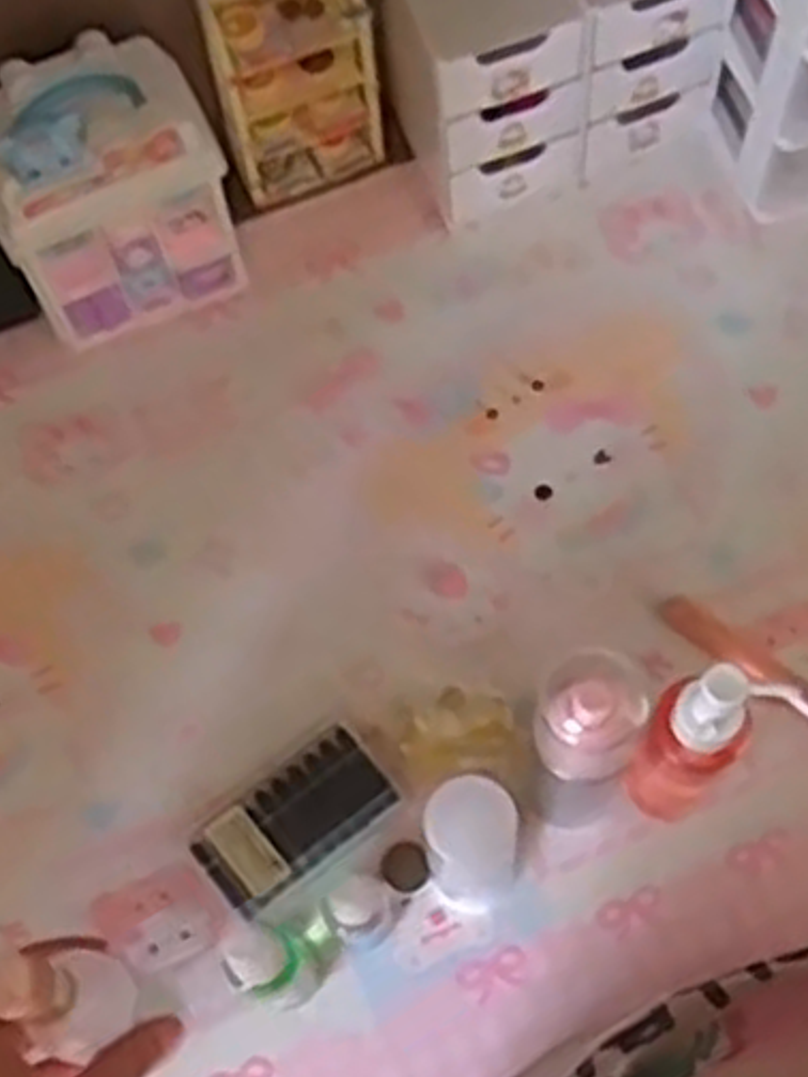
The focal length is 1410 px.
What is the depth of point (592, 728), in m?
0.59
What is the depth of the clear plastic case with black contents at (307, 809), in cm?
67.5
